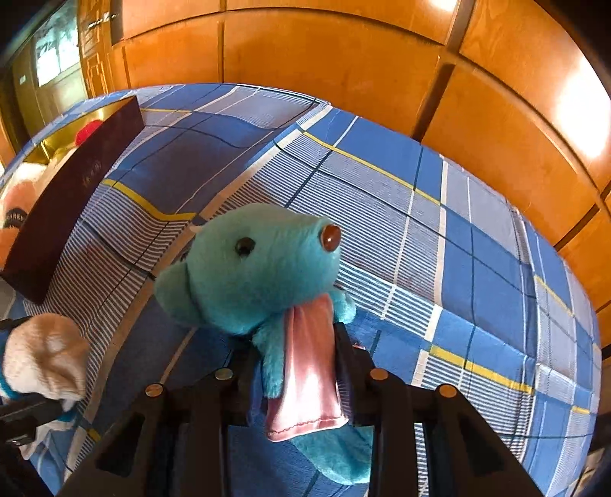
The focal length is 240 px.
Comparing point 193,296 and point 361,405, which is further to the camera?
point 193,296

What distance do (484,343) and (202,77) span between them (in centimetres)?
61.8

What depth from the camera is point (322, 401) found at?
0.08 m

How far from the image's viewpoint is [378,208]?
0.19m

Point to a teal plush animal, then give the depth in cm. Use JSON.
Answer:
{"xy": [252, 267], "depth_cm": 8.3}

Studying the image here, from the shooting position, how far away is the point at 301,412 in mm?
82

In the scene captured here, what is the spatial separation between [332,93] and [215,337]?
0.38m

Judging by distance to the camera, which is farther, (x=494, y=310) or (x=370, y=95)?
(x=370, y=95)

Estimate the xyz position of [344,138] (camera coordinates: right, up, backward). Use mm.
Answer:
(50, 147, -237)

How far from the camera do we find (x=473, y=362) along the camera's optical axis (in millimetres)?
130

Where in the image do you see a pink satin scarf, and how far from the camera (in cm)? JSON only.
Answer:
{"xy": [309, 367], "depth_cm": 8.7}

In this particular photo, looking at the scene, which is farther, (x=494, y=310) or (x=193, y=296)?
(x=494, y=310)

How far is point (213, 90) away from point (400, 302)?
0.41 m

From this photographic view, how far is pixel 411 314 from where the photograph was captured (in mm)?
144

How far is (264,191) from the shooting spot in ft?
0.58

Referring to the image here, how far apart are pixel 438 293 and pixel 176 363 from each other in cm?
18.1

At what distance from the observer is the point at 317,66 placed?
270mm

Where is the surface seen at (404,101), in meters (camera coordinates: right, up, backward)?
(0.158, 0.249, -0.264)

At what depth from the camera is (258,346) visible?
0.296ft
